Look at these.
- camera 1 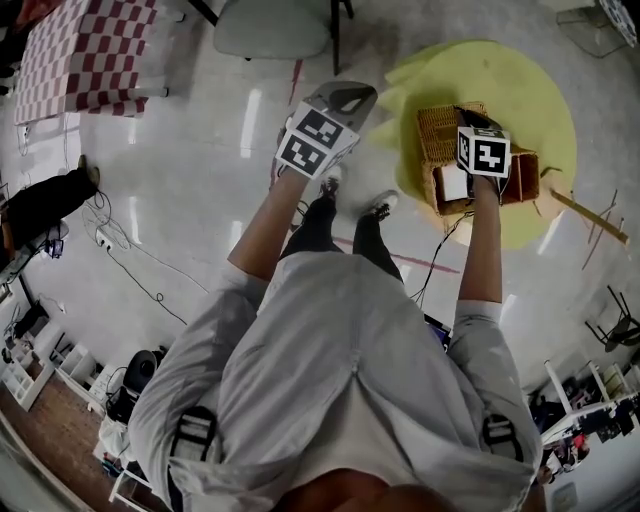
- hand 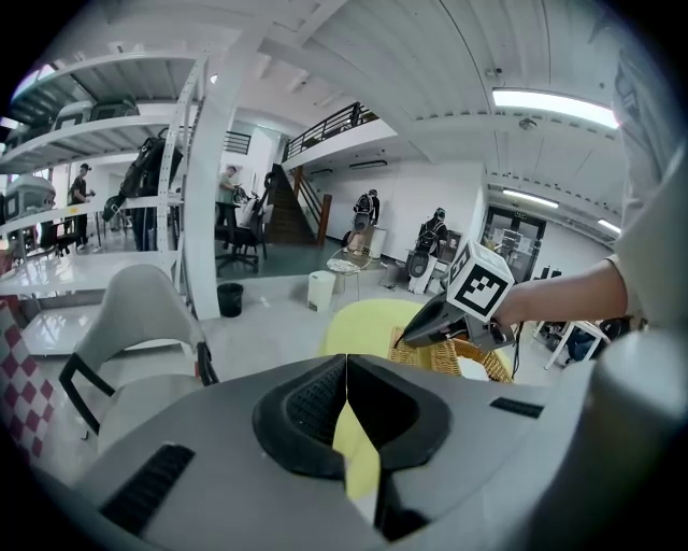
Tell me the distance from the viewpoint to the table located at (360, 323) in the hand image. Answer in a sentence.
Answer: Relative to the camera, the table located at (360, 323) in the hand image sits at a depth of 0.50 m.
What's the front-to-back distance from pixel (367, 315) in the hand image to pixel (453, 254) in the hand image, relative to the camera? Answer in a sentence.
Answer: Pixel (453, 254) in the hand image sits deeper in the scene than pixel (367, 315) in the hand image, by 2.27 m.
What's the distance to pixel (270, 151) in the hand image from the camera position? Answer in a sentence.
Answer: The distance from the camera to pixel (270, 151) in the hand image is 2.50 m.
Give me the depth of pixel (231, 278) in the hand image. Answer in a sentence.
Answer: In camera coordinates, pixel (231, 278) in the hand image has a depth of 1.45 m.
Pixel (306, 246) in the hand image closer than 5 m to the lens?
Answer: Yes
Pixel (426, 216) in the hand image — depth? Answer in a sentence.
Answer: The distance from the camera to pixel (426, 216) in the hand image is 3.15 m.
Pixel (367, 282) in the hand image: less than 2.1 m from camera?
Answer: No
